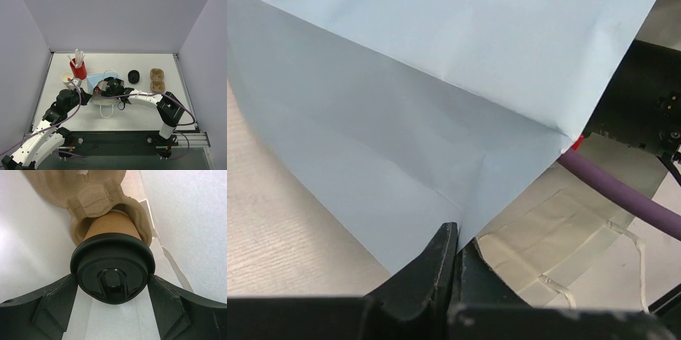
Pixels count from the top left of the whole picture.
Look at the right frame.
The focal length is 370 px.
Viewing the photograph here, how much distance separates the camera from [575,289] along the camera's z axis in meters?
0.388

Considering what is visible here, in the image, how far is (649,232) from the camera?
453 millimetres

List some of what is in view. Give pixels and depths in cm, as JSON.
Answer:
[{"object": "blue paper bag", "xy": [406, 85], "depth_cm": 13.8}]

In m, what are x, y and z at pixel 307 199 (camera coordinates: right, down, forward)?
(-0.126, 0.026, 0.320)

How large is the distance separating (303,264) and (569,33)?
0.277 m

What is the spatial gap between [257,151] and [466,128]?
25.7cm

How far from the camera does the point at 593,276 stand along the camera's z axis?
40.1 cm

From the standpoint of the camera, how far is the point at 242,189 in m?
0.304

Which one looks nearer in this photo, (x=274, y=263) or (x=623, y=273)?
(x=274, y=263)

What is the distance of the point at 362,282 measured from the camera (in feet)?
1.033

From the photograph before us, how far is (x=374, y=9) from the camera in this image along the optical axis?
148 millimetres

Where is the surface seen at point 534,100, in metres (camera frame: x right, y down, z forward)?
(0.023, -0.020, 0.106)

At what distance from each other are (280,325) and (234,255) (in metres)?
0.304

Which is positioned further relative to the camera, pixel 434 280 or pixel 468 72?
pixel 468 72

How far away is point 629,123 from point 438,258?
15.0 centimetres

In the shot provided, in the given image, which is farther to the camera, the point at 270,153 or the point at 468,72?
the point at 270,153

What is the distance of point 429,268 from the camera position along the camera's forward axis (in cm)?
9.7

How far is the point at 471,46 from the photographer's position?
0.122 metres
